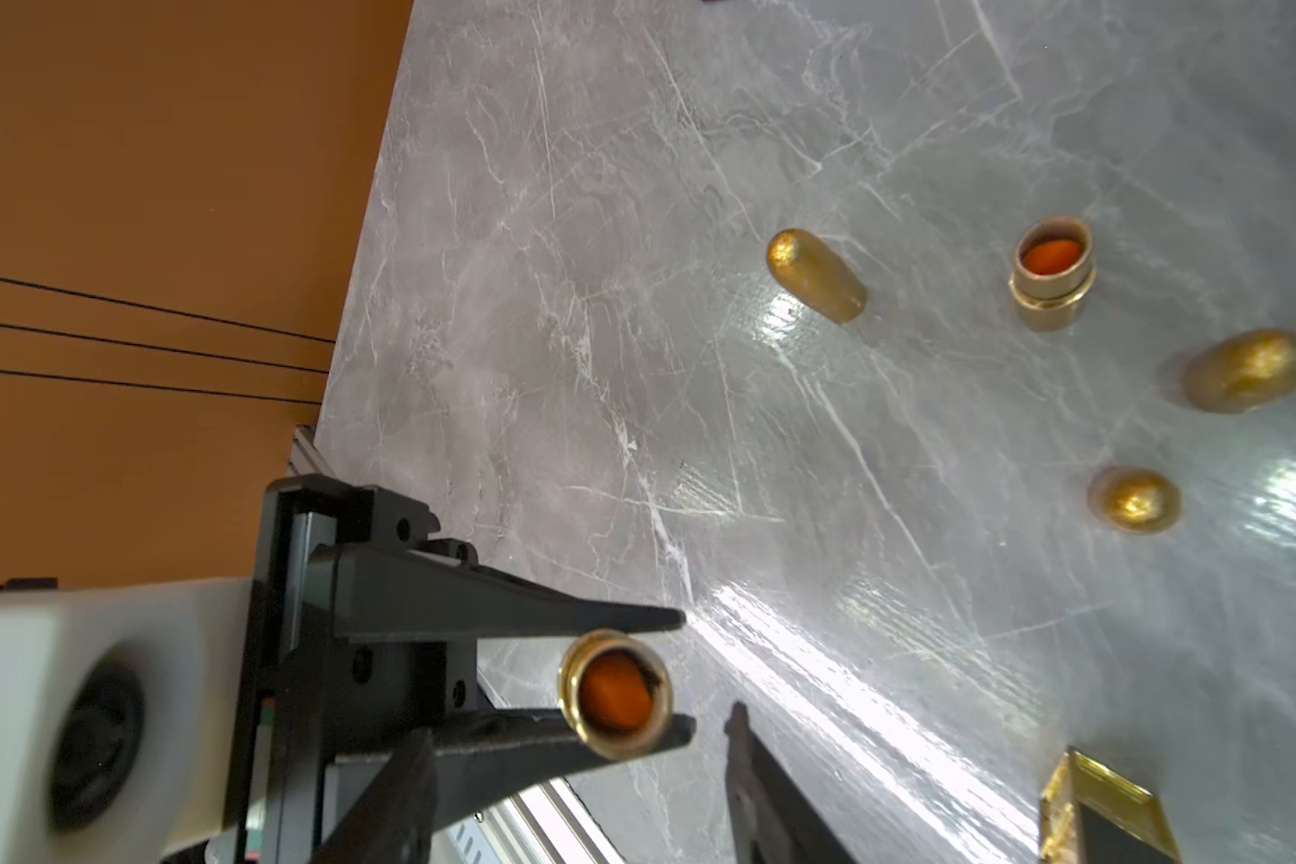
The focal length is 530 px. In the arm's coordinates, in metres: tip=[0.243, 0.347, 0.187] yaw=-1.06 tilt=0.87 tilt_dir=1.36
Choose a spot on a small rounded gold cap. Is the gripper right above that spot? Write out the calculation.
Small rounded gold cap: pixel (1132, 496)
Going straight down, the gripper lands at: (645, 725)
Offset right in the picture ~ 0.081 m
Offset up in the picture ~ 0.045 m
Picture right, in the arm's axes = (cos(yaw), sin(yaw)) = (cos(-1.06), sin(-1.06)) = (0.489, -0.872)
Picture up, in the arm's axes = (-sin(yaw), cos(yaw)) = (0.872, 0.489)
Move = offset right * picture right + offset up * picture up = 0.081 * (0.489, -0.872) + 0.045 * (0.872, 0.489) = (0.079, -0.049) m
New position = tip + move = (0.243, 0.347) + (0.079, -0.049) = (0.322, 0.298) m
Length of the move = sqrt(0.079**2 + (-0.049)**2) = 0.093 m
Lined up (within 0.02 m)? 0.093 >= 0.02, so no
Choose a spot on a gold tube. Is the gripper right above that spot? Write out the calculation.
Gold tube: pixel (803, 262)
Going straight down, the gripper lands at: (645, 725)
Offset right in the picture ~ 0.006 m
Offset up in the picture ~ 0.118 m
Picture right, in the arm's axes = (cos(yaw), sin(yaw)) = (cos(-1.06), sin(-1.06)) = (0.489, -0.872)
Picture up, in the arm's axes = (-sin(yaw), cos(yaw)) = (0.872, 0.489)
Move = offset right * picture right + offset up * picture up = 0.006 * (0.489, -0.872) + 0.118 * (0.872, 0.489) = (0.106, 0.052) m
New position = tip + move = (0.243, 0.347) + (0.106, 0.052) = (0.349, 0.399) m
Length of the move = sqrt(0.106**2 + 0.052**2) = 0.118 m
Lined up (within 0.02 m)? 0.118 >= 0.02, so no
